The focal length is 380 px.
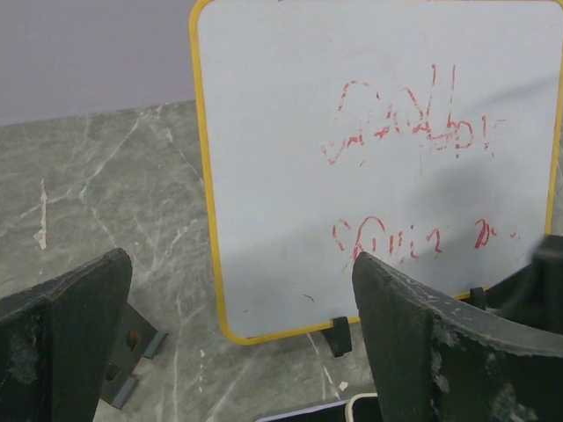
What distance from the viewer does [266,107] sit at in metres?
0.291

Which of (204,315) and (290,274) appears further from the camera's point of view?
(204,315)

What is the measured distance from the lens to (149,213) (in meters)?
0.427

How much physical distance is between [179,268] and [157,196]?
0.343ft

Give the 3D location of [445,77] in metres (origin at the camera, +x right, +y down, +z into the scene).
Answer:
(0.140, -0.114, 0.335)

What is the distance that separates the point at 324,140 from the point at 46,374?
0.856ft

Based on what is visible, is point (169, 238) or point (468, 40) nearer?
point (468, 40)

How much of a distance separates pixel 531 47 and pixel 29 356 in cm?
43.3

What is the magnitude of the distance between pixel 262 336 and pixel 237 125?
179 mm

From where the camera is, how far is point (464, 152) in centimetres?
35.7

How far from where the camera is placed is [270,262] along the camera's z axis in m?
0.317

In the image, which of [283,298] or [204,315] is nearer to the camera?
[283,298]

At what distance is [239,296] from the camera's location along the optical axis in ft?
1.032

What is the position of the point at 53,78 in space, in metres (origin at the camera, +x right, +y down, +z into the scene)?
(-0.298, -0.173, 0.474)

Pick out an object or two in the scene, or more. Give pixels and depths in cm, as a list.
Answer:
- dark grey bracket (134,347): 31.2 cm

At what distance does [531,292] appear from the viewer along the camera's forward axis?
18.5cm

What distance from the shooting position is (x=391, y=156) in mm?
334

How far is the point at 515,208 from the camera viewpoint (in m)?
0.389
